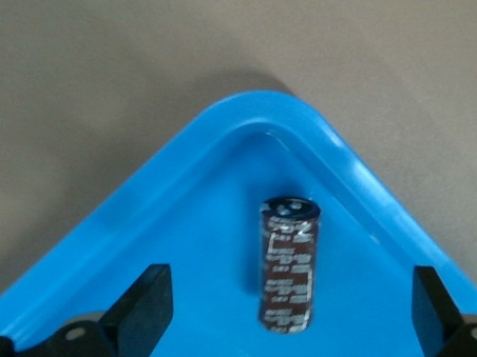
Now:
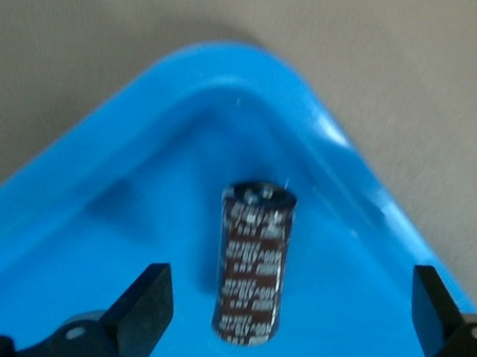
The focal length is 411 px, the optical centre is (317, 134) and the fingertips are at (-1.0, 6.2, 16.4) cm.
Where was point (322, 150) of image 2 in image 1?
[338, 167]
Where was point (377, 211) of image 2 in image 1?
[389, 215]
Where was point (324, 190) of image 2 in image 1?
[343, 200]
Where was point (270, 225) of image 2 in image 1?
[301, 232]
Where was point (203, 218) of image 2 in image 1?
[245, 229]
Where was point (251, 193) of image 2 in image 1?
[283, 207]
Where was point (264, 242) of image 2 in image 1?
[296, 247]
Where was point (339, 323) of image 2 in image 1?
[365, 313]
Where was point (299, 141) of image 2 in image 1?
[319, 161]
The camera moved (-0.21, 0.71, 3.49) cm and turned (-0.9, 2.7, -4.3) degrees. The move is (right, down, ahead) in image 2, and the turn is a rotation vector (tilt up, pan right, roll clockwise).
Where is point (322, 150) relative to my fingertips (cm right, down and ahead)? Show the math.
Same point in image 1: (338, 167)
Lens distortion: small, but the shift is too small to rely on once the turn is undone
Depth by eye ≈ 14.9 cm
Right of the camera = (x - centre x) × depth / focal length = (322 - 317) × 14.9 / 411 = 0.2 cm
Down from the camera = (y - centre y) × depth / focal length = (150 - 134) × 14.9 / 411 = 0.6 cm
Offset = (right, down, depth) - fingertips = (0.2, 0.6, 14.9) - (-1.0, 6.2, 16.4) = (1.2, -5.6, -1.5) cm
Would the fingertips close on that exact spot? no
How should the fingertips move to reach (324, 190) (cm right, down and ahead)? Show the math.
Same point in image 1: (343, 200)
Lens distortion: small
With the camera's turn undone = (343, 200) rotated by (0.9, -2.7, 4.3) degrees = (319, 194)
Disparity in x = 319 - 324 = -5 px, too small to triangulate
Depth by eye ≈ 17.7 cm
Right of the camera = (x - centre x) × depth / focal length = (324 - 317) × 17.7 / 411 = 0.3 cm
Down from the camera = (y - centre y) × depth / focal length = (190 - 134) × 17.7 / 411 = 2.4 cm
Offset = (right, down, depth) - fingertips = (0.3, 2.4, 17.7) - (-1.0, 6.2, 16.4) = (1.3, -3.8, 1.3) cm
Would the fingertips close on that exact spot? no
